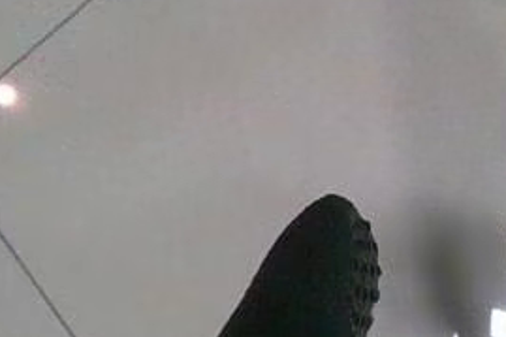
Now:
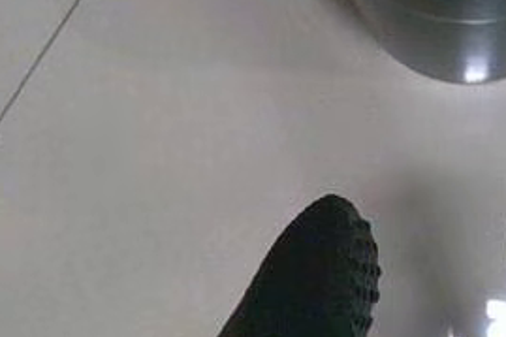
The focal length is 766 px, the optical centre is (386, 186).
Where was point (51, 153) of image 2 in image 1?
out of view
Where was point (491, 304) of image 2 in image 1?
out of view
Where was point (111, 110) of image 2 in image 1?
out of view
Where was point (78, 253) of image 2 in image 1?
[185, 89]
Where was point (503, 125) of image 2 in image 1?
out of view
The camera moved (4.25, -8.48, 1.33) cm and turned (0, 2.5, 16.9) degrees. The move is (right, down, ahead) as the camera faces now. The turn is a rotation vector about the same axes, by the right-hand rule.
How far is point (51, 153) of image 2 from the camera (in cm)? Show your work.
Same point in image 1: out of view, so can't triangulate
Depth by eye ≈ 68.6 cm
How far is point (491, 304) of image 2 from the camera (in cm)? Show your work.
Same point in image 1: out of view, so can't triangulate
Depth by eye ≈ 63.1 cm
